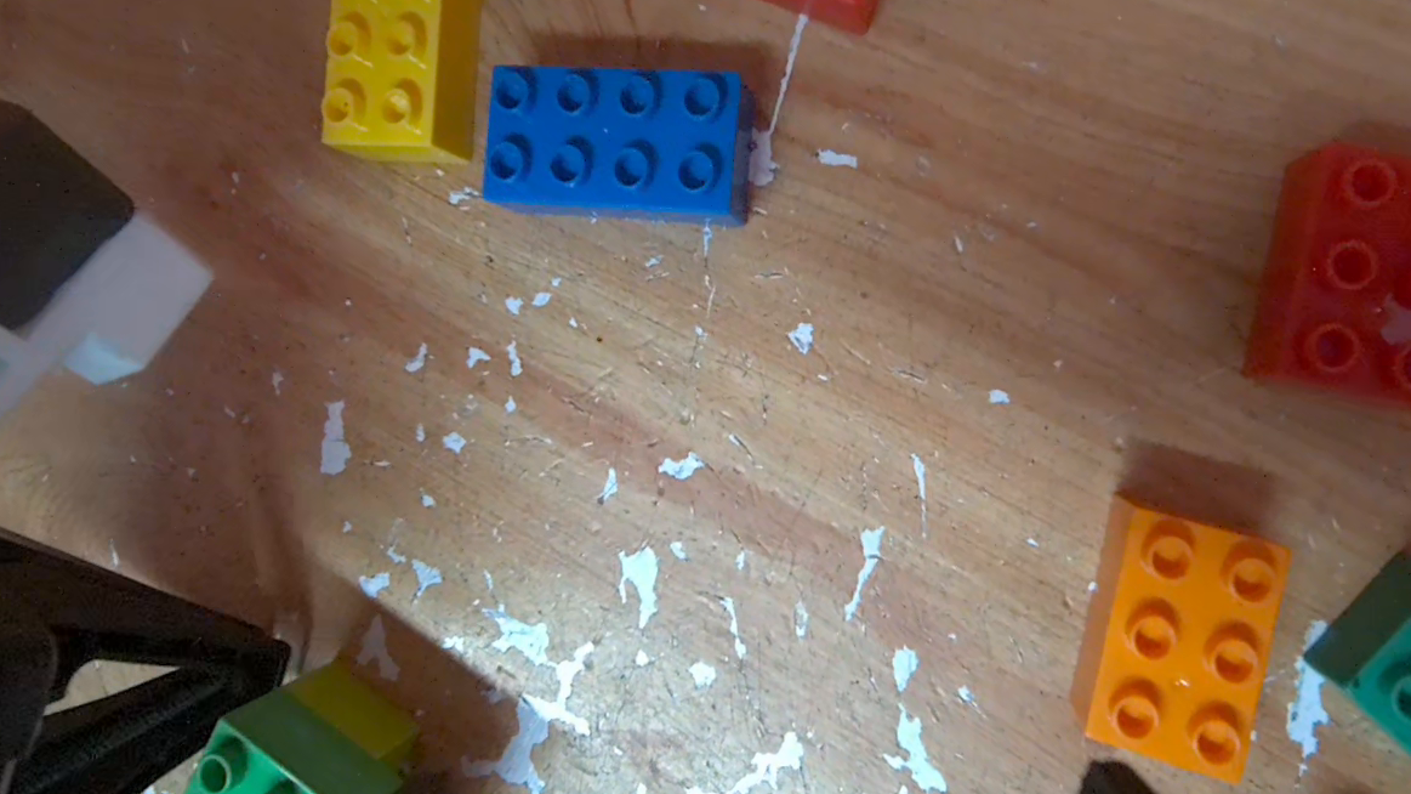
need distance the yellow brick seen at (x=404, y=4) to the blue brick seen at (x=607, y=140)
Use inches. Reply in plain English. Straight-line distance, the yellow brick seen at (x=404, y=4) to the blue brick seen at (x=607, y=140): 2.7 in.
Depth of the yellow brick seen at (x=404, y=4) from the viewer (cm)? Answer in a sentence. From where the picture was taken, the yellow brick seen at (x=404, y=4) is about 21.4 cm away.
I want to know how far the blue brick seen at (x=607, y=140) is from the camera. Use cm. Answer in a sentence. The blue brick seen at (x=607, y=140) is at a depth of 20.0 cm.
